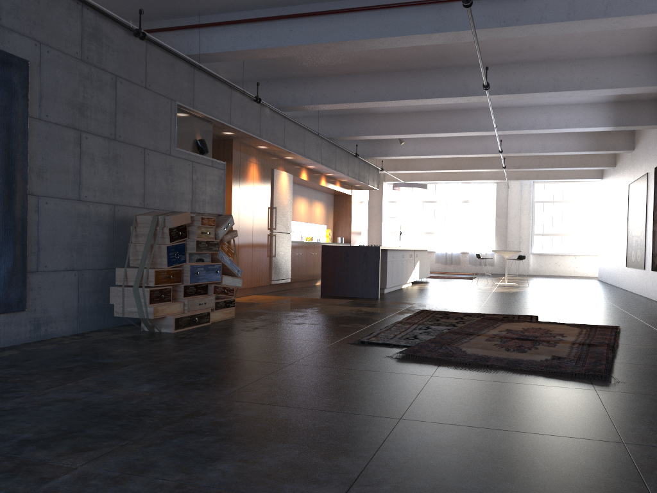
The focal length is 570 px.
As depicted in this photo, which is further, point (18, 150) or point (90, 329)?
point (90, 329)

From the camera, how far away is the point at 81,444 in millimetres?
2573

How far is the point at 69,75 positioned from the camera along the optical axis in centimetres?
551

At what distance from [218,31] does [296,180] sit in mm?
5693

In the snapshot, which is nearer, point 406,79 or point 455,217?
point 406,79

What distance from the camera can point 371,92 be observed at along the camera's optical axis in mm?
9898

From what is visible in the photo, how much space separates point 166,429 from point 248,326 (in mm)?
3663

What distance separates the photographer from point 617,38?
317 inches

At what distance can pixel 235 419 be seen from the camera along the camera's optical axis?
2991 mm

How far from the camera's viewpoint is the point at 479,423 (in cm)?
300

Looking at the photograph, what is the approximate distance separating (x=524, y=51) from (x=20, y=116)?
6.90 m

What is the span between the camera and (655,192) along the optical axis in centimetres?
1158

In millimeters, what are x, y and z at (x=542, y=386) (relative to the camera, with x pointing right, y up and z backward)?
(1299, -869, -3885)

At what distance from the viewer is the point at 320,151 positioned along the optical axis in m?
12.3

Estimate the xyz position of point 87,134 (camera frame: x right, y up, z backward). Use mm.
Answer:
(-2687, 1260, -5757)

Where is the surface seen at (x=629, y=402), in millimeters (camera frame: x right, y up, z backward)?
(1706, -885, -3497)

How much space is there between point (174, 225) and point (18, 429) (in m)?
3.48

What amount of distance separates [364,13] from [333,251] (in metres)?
4.77

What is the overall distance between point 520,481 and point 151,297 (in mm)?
4423

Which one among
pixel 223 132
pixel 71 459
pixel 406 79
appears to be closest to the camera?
pixel 71 459

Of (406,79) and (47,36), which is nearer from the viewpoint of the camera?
(47,36)

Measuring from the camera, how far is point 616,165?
1666 cm

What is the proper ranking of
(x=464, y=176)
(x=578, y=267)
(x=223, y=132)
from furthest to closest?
(x=578, y=267), (x=464, y=176), (x=223, y=132)
